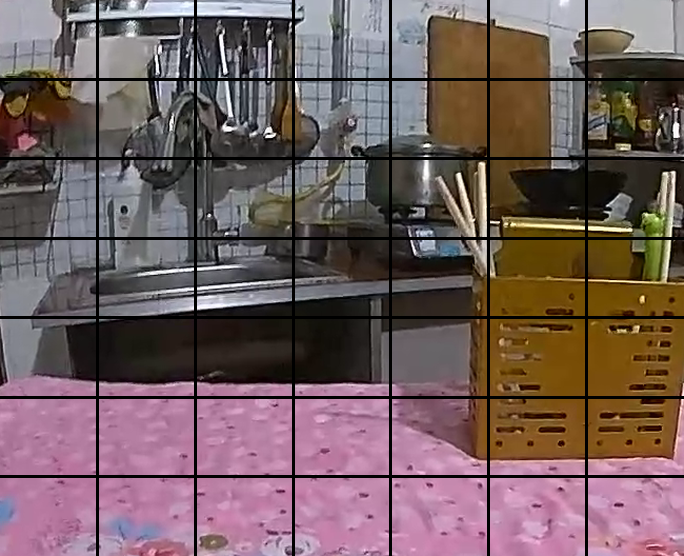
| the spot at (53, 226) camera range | 5.0 ft |
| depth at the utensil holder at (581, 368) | 1.4 ft |
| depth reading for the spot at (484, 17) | 6.1 ft |
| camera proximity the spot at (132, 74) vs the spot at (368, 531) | The spot at (368, 531) |
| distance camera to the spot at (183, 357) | 3.9 ft |
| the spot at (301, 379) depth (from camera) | 4.2 ft |
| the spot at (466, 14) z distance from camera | 6.1 ft |
